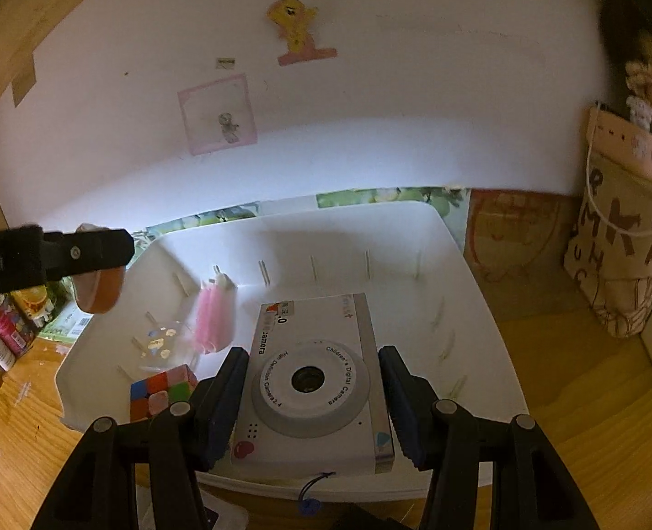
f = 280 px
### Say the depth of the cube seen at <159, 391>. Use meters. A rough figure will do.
about 0.16 m

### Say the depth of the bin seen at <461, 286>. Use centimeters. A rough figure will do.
about 18 cm

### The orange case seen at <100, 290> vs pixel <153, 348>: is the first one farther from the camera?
nope

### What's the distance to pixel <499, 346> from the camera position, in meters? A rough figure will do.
about 0.12 m

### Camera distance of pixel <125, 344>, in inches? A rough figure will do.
about 9 in

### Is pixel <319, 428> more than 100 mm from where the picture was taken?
nope

